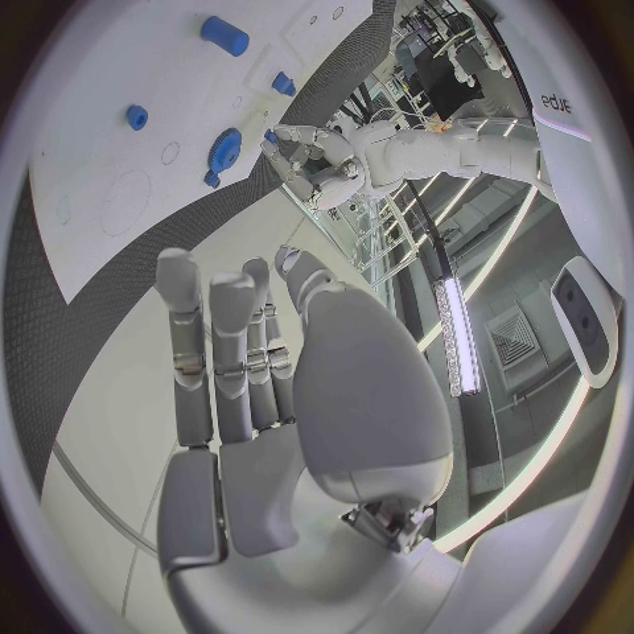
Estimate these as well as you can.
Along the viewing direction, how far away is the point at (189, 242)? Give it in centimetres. 31.6 cm
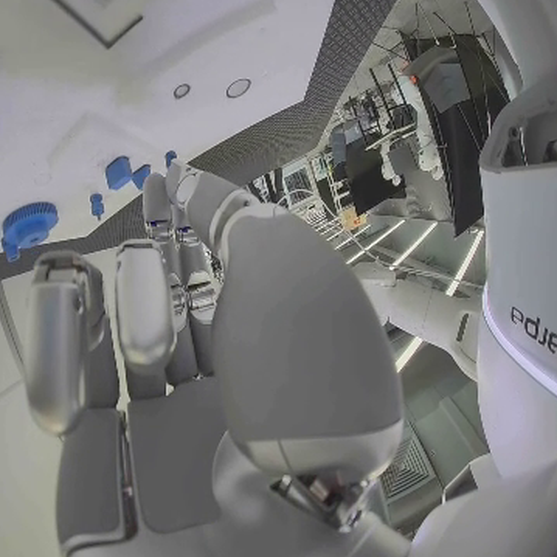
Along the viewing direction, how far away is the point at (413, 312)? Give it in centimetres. 40.0 cm
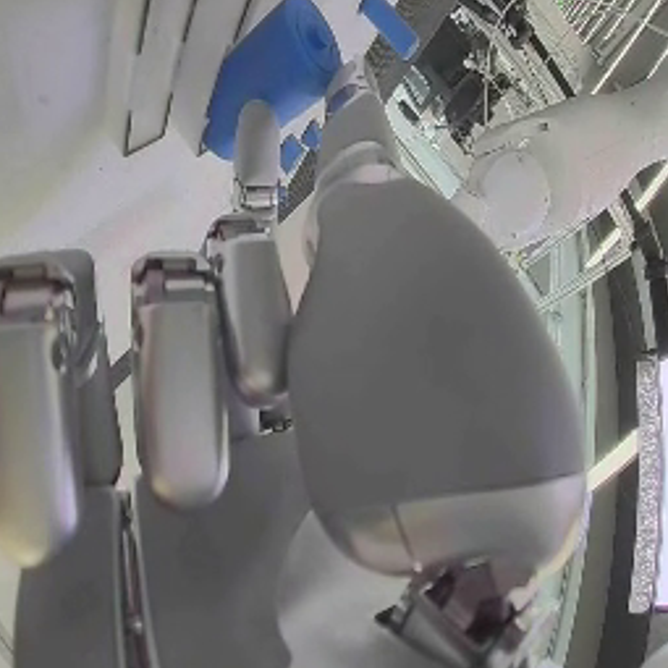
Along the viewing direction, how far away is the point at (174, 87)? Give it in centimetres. 9.6 cm
